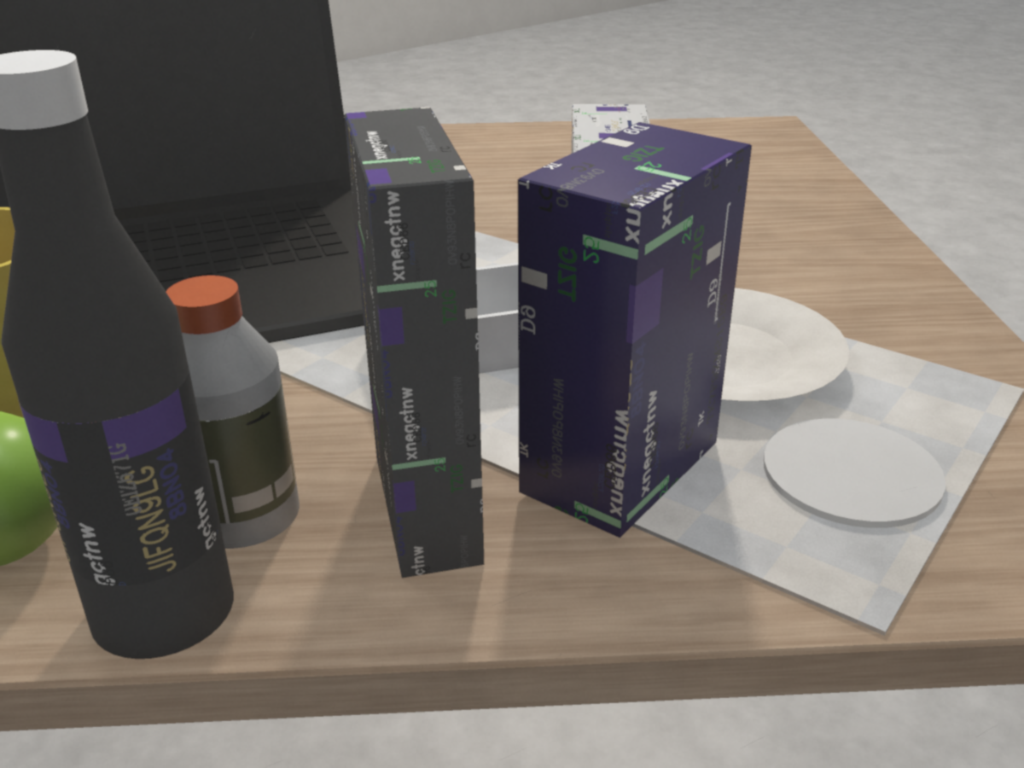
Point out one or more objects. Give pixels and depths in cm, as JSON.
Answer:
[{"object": "bottle", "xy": [103, 381], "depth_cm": 34.4}]

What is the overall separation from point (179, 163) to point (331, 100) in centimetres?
12.9

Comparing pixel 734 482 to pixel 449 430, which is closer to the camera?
pixel 449 430

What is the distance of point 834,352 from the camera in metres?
0.591

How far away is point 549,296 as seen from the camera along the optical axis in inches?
16.95

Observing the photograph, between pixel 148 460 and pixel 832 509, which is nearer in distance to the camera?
pixel 148 460

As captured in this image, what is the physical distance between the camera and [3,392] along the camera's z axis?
1.623ft

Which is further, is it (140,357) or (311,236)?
(311,236)

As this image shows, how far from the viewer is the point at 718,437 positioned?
53.9cm

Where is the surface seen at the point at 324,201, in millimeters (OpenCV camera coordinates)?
(-150, -146, 806)

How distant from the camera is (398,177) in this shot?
36.3cm

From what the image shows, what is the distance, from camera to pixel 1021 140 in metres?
2.881

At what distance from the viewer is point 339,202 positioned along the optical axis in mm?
804

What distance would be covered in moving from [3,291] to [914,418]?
0.470 m

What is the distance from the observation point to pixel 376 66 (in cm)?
366.0

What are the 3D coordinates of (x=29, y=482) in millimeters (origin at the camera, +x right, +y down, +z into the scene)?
(-208, 42, 434)

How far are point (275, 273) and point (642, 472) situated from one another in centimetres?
33.9

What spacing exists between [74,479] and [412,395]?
0.128 metres
